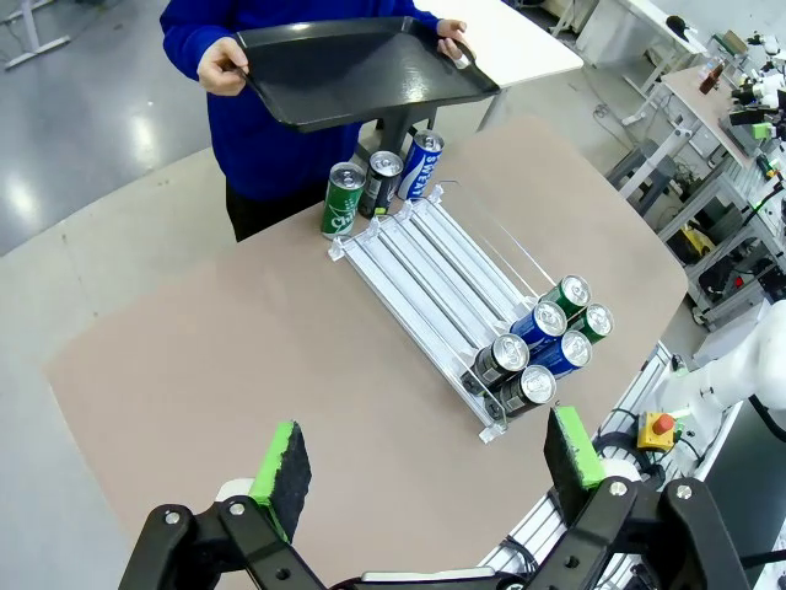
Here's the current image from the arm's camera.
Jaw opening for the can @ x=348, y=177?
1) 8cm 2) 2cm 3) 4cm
3) 4cm
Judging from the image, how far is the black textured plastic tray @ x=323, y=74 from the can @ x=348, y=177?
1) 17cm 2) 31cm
1) 17cm
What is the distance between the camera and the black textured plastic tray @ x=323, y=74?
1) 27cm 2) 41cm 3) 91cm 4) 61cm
4) 61cm
